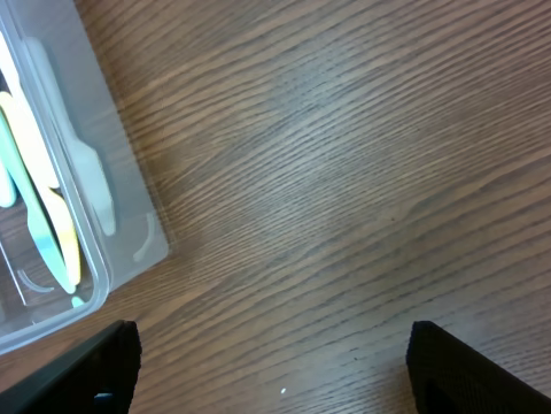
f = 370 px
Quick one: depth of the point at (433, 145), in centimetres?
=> 24.9 centimetres.
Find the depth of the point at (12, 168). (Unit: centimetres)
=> 31.0 centimetres.
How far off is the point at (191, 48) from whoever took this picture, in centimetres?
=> 27.9 centimetres.
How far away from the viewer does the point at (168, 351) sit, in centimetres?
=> 30.7 centimetres.
